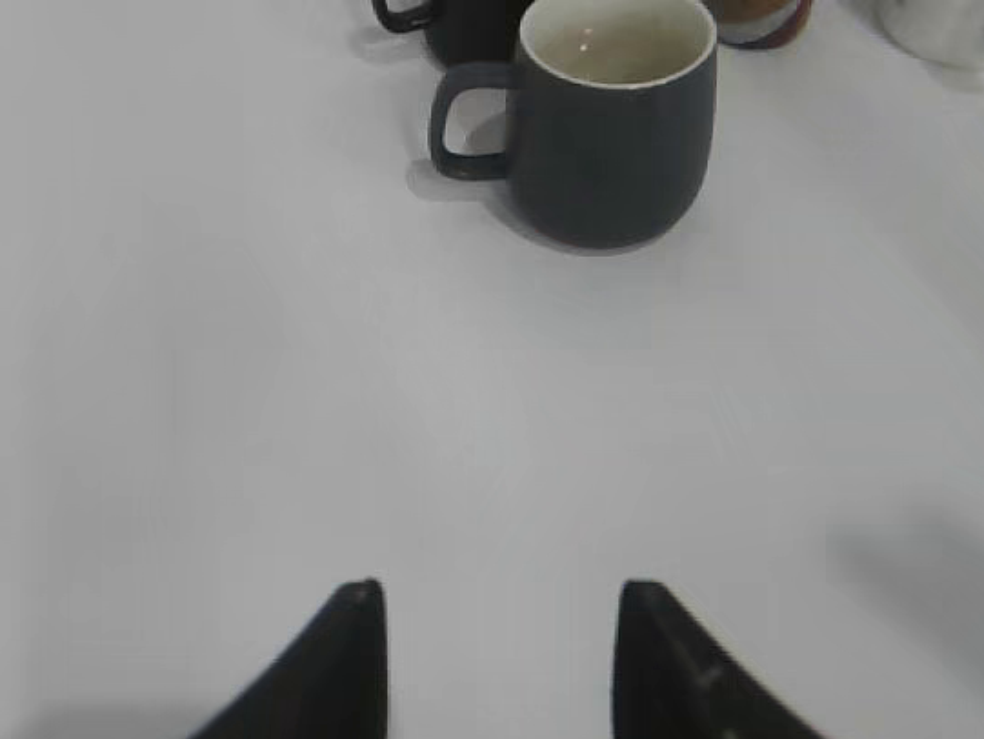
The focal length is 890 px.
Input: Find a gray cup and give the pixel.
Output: <608, 119>
